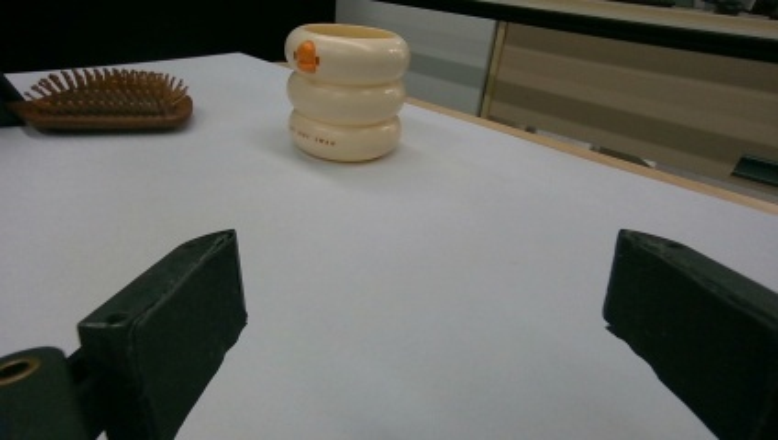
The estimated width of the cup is ten centimetres.
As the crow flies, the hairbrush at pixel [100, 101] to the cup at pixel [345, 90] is twenty-three centimetres.
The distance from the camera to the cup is thirty-one centimetres.
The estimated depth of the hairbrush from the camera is thirty-five centimetres.
